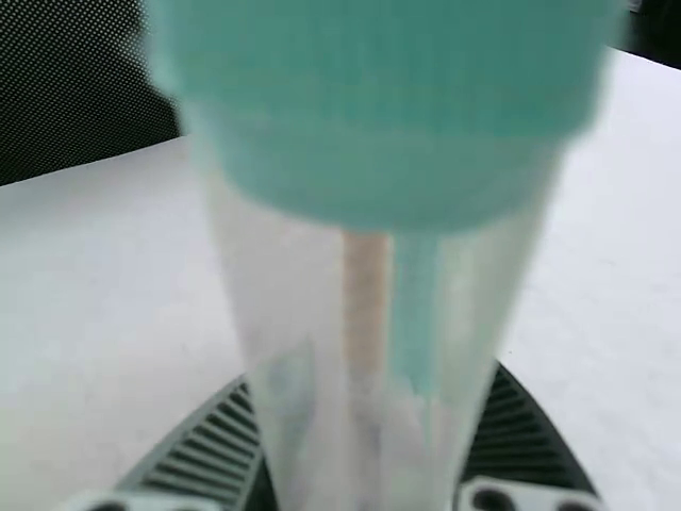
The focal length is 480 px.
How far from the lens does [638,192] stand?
1.189 feet

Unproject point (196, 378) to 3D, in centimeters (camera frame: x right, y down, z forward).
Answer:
(-8.2, 6.8, 27.3)

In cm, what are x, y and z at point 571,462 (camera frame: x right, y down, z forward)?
(4.0, 3.5, 8.4)

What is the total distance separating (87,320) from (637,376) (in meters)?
0.325

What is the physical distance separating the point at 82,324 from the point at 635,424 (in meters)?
0.320

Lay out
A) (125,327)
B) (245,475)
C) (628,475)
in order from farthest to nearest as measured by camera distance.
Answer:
(125,327), (628,475), (245,475)

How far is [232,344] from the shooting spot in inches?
11.35

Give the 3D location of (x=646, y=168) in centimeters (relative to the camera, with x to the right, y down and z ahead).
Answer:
(24.2, -7.1, 38.2)

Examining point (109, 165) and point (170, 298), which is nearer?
point (170, 298)

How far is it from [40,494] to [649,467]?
28.8cm

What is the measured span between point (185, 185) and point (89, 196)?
0.269ft

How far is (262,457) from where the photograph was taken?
0.291 feet

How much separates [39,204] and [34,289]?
0.109 meters

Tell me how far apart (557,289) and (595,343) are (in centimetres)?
4.2

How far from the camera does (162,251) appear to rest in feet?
1.163

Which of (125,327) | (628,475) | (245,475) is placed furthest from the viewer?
(125,327)

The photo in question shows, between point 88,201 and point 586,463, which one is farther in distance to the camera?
point 88,201

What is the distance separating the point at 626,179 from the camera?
0.374 meters

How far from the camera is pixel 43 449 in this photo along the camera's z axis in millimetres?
249

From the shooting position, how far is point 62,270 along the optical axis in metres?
0.348

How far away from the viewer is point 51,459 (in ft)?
0.805

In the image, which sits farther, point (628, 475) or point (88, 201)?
point (88, 201)

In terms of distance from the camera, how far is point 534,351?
26.8 centimetres
